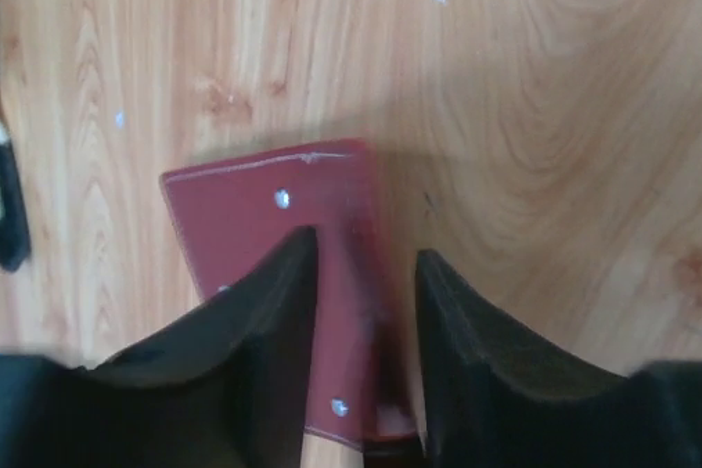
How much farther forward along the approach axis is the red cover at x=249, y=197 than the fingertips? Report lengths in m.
0.043 meters
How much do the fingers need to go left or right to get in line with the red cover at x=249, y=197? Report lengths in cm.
left 3.9 centimeters
